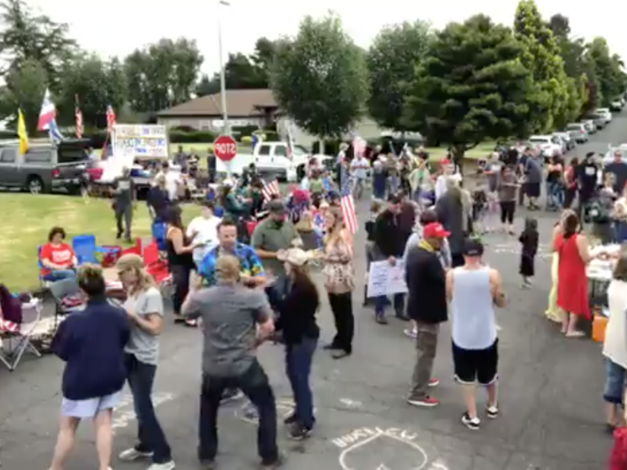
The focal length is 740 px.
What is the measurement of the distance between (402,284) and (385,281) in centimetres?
28

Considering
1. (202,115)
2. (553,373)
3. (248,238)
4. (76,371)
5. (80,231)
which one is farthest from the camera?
(202,115)

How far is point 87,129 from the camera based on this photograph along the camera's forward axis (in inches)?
2299

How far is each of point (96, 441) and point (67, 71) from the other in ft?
201

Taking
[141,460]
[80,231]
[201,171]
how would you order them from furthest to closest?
[201,171]
[80,231]
[141,460]

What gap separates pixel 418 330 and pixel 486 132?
2770 cm

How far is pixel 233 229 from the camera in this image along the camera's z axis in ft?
23.5

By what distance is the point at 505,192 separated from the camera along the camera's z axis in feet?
56.4

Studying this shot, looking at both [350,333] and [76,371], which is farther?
[350,333]

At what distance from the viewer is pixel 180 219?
33.2 ft

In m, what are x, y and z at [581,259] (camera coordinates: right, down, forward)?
(3.33, 0.30, 9.17)

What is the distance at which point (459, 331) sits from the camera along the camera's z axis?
6.41 meters

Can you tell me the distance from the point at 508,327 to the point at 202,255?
420cm

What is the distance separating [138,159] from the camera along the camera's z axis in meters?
29.3

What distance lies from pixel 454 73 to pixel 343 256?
27.1m

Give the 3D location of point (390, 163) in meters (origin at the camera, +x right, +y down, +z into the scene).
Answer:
(2.45, -2.29, 23.62)

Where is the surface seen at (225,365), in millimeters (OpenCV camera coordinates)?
(-647, 957, 5443)

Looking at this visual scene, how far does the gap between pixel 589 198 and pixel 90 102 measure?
159ft

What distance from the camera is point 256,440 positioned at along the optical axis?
6.44 meters

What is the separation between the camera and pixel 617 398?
6416 mm

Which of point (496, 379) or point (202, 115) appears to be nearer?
point (496, 379)

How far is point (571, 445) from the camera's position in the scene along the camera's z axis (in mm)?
6380

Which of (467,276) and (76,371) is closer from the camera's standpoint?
(76,371)
